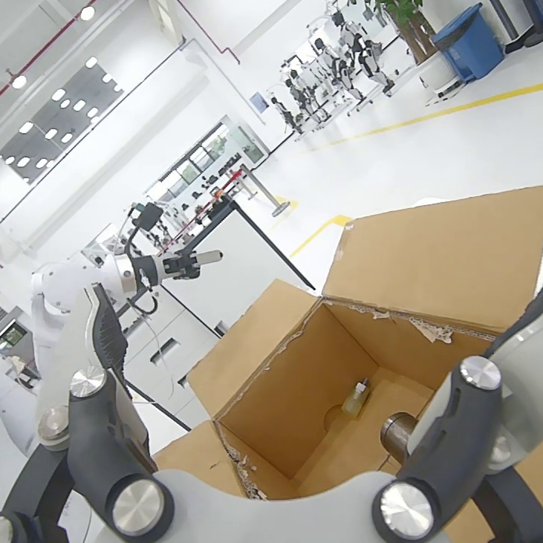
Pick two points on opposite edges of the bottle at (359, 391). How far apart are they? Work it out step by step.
Actual size ≈ 5.5 cm
Edges: (348, 414), (366, 379)
Size in the image = √((366 - 348)² + (414 - 379)²) = 39 px
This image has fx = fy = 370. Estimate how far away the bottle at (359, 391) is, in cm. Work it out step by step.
Depth = focal length × actual size / size in the image = 370 × 5.5 / 39 = 52.2 cm
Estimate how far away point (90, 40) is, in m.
5.433
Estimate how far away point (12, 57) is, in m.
4.928
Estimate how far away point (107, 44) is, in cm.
557.0
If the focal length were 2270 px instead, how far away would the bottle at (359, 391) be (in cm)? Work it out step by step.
Depth = focal length × actual size / size in the image = 2270 × 5.5 / 39 = 320.1 cm
